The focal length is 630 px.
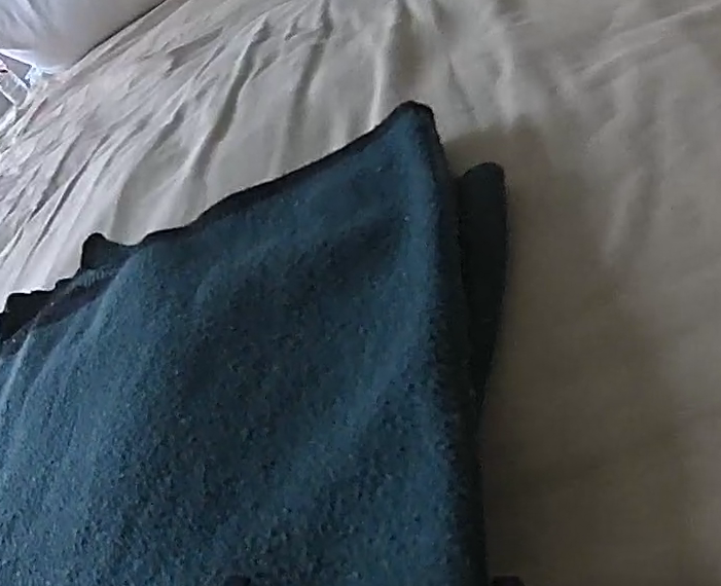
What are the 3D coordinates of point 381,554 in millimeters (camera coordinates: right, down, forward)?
(4, 56, 128)

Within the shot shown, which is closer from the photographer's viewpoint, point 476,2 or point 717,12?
point 717,12

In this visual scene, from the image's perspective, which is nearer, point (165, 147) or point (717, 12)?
point (717, 12)

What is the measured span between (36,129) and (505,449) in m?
0.904

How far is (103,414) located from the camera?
0.220m

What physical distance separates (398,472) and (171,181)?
0.983 ft

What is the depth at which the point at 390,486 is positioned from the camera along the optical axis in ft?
0.457

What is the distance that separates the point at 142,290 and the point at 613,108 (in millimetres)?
207

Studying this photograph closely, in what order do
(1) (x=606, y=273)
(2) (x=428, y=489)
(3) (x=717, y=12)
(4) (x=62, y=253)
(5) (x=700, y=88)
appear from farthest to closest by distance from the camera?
(4) (x=62, y=253), (3) (x=717, y=12), (5) (x=700, y=88), (1) (x=606, y=273), (2) (x=428, y=489)

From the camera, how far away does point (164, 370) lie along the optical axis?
211mm

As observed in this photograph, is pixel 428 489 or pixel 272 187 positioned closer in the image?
pixel 428 489

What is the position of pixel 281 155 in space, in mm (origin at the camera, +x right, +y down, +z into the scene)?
(-41, -74, 329)

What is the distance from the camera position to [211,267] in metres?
0.250

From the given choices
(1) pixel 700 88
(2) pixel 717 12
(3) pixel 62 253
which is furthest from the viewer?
(3) pixel 62 253

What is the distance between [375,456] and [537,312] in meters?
0.065

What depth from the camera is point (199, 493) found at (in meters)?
0.169

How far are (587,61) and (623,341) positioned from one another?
0.154 meters

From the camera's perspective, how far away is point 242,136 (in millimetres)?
374

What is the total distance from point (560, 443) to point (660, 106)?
13.9 cm

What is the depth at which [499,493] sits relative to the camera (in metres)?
0.144

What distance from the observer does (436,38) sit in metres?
0.338

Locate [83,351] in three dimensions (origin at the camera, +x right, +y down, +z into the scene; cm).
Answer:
(-12.6, 2.2, 26.7)

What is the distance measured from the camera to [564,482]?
137mm
